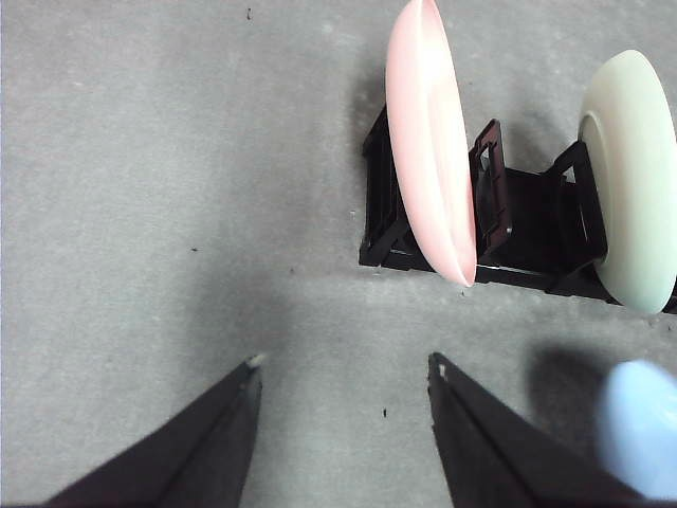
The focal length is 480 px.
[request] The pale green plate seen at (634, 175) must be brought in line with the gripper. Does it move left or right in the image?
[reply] left
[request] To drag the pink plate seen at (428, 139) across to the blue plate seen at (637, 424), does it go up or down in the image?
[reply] down
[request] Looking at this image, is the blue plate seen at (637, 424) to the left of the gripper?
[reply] no
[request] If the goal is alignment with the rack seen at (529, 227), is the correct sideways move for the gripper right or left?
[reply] right
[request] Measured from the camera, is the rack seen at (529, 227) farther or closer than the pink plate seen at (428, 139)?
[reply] farther
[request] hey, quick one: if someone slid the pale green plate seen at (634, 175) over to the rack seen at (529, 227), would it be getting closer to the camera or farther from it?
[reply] farther
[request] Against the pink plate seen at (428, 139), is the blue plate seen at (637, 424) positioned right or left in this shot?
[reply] right
